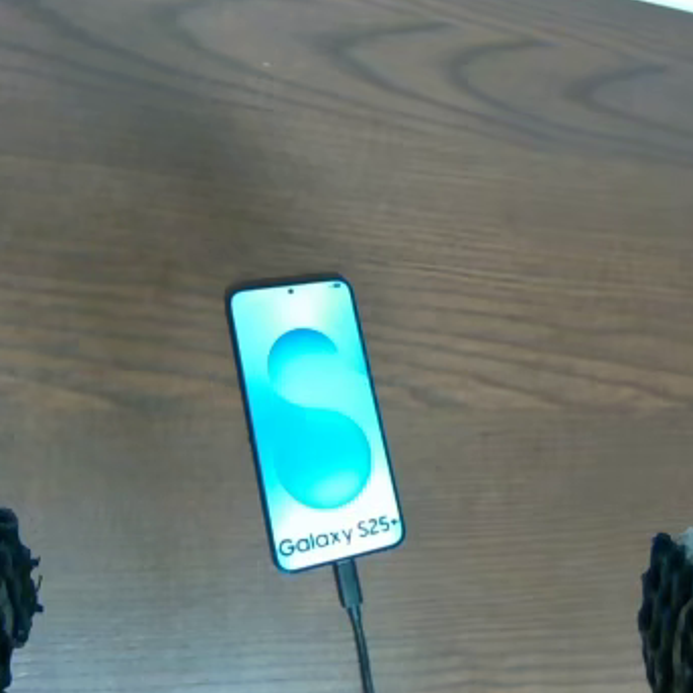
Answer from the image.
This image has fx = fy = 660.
**Side offset from my fingertips to the phone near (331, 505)? I need it in cm. Answer in JSON. Positive means right.**
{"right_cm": -0.7}

**How far away along the pointing direction is the phone from the gripper fingertips? I need it in cm. Answer in JSON.**
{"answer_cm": 21.2}

